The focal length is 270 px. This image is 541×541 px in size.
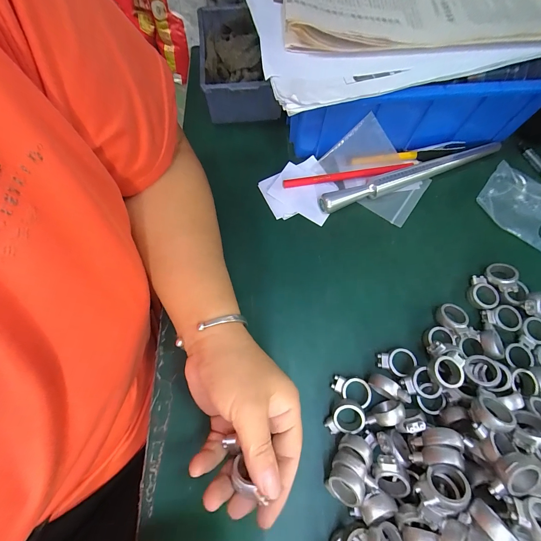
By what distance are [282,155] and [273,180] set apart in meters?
0.039

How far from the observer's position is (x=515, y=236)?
0.296 metres

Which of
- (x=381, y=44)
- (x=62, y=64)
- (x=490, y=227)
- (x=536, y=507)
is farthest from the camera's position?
(x=490, y=227)

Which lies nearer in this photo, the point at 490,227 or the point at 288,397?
the point at 288,397

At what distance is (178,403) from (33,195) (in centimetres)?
19.2

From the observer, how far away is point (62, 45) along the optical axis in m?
0.127

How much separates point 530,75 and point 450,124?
69 mm

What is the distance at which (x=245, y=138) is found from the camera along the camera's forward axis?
0.347m

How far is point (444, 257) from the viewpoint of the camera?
28.6cm

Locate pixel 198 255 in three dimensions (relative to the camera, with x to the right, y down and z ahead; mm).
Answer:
(-59, -12, 223)

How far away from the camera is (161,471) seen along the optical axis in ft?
0.727

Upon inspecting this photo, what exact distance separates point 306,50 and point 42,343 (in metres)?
0.327

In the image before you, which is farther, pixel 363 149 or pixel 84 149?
pixel 363 149

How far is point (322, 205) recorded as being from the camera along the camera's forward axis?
29.6 centimetres

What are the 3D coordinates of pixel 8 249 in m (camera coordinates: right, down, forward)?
(-0.123, -0.010, 0.127)

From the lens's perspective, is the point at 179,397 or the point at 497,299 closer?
the point at 179,397

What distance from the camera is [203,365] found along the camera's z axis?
0.189 meters

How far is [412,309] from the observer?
0.893ft

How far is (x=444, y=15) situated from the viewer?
254 millimetres

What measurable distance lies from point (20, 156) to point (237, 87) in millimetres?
251

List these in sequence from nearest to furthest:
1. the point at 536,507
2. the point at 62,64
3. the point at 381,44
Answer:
the point at 62,64
the point at 536,507
the point at 381,44

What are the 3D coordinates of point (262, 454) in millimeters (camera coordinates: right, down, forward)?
(-5, 116, 171)

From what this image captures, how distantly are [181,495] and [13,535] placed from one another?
10.2 cm
